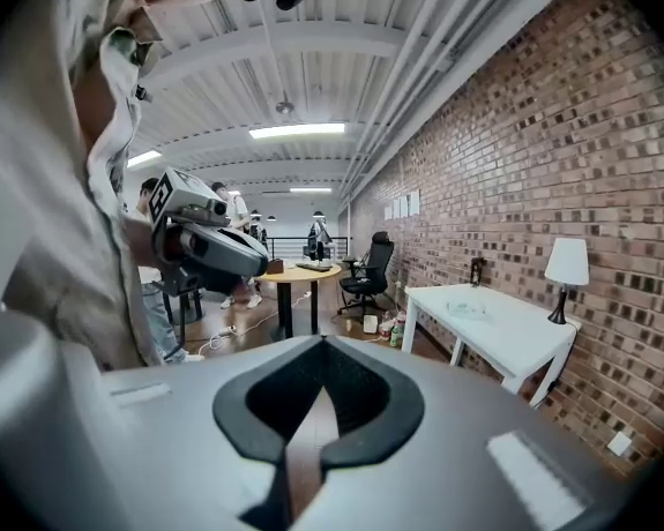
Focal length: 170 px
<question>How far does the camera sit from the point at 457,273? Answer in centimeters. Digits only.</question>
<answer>128.9</answer>
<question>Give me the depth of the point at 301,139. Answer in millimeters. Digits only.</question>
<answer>2795</answer>
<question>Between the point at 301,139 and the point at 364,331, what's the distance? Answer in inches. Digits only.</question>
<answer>134.0</answer>
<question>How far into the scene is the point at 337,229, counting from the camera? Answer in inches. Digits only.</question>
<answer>202.3</answer>
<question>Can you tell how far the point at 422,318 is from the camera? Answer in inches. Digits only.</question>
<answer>72.1</answer>
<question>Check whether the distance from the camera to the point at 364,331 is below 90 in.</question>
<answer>Yes</answer>
